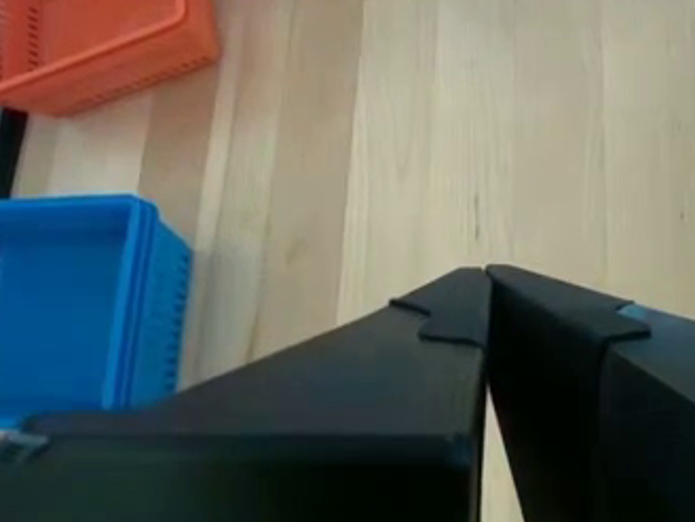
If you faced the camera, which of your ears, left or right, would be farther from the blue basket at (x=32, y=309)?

left

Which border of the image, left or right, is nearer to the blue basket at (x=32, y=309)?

left

